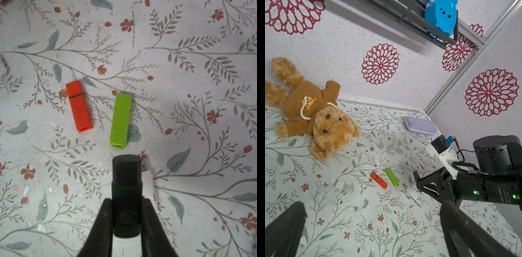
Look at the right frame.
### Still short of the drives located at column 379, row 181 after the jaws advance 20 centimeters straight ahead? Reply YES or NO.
YES.

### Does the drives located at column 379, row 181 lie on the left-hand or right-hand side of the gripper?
Right.

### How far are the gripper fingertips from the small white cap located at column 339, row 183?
About 30.7 centimeters.

